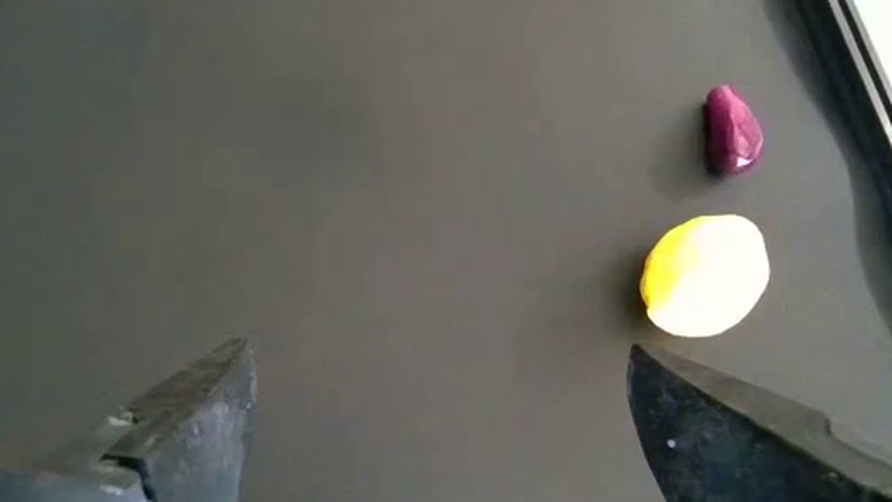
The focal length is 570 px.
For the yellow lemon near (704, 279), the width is 0.055 metres.
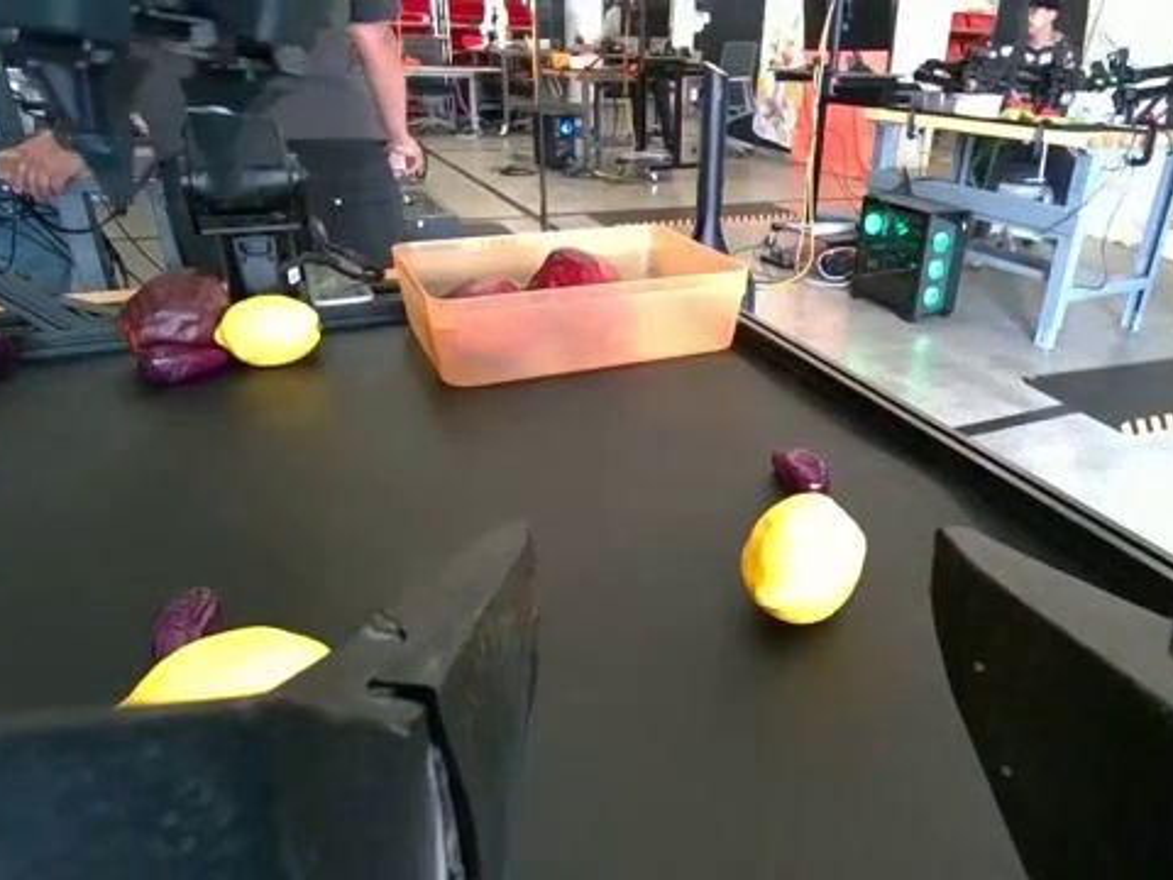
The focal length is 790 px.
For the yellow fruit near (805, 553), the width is 0.056 metres.
